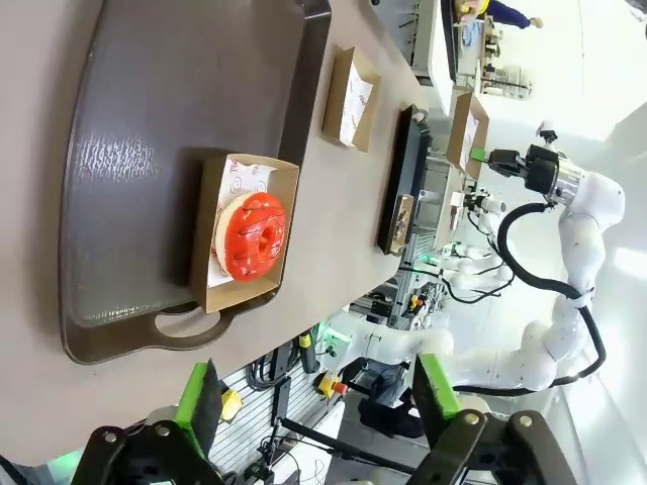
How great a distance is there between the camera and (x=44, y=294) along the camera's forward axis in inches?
7.90

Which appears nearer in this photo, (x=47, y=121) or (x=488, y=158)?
(x=47, y=121)

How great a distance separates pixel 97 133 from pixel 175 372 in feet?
0.810

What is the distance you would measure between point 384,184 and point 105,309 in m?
0.705

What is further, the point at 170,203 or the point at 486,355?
the point at 486,355

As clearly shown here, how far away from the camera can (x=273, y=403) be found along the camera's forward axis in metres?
0.916

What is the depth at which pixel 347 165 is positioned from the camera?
623 millimetres

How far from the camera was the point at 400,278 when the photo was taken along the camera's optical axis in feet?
8.252

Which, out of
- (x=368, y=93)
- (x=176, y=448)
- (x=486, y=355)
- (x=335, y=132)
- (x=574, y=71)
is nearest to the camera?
(x=176, y=448)

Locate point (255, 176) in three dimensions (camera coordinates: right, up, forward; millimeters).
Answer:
(-72, 75, 377)

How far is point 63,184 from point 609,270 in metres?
4.305

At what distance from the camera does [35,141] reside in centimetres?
17.2

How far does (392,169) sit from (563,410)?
372.5 centimetres

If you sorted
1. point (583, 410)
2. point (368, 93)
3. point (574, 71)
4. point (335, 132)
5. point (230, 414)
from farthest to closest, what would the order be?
point (574, 71) → point (583, 410) → point (230, 414) → point (368, 93) → point (335, 132)

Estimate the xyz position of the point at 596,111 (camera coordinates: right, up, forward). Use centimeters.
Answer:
(348.6, 173.1, 349.8)

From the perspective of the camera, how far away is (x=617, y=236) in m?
3.047

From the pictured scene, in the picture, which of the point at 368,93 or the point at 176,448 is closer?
the point at 176,448

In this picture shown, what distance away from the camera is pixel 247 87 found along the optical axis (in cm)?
34.4

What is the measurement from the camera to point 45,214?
191 millimetres

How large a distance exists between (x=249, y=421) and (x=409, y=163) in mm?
804

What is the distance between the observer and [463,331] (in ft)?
12.804

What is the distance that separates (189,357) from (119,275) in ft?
0.461

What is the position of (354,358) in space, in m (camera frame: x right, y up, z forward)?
(0.098, -0.348, 1.112)
